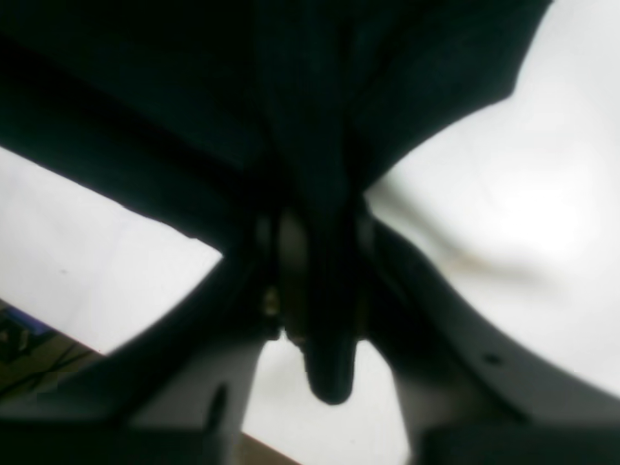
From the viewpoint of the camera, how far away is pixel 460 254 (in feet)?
0.443

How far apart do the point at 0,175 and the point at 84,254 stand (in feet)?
0.159

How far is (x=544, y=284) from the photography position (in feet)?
0.430

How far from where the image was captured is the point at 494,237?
5.10 inches

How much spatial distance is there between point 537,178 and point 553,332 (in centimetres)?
6.4

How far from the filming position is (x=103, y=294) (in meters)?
0.176

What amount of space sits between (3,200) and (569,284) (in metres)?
0.243

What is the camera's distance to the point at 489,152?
12.0 cm

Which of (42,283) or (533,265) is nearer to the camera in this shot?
(533,265)

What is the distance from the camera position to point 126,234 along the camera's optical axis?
0.526ft

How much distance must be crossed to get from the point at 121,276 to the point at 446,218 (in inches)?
5.80

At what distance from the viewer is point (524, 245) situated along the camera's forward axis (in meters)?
0.128

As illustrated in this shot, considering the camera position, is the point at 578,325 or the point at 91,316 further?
the point at 91,316

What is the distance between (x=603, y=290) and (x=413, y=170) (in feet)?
0.279

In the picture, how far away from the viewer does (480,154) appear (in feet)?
0.397

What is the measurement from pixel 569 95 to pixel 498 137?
24 mm

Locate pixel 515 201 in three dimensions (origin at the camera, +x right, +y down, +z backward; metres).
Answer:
(0.074, -0.011, -0.123)

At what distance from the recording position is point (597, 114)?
0.360ft

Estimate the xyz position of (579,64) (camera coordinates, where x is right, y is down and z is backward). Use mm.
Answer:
(85, -53, -107)

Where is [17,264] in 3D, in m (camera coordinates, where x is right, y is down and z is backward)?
(-0.143, 0.016, -0.179)

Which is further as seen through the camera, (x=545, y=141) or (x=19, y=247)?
(x=19, y=247)
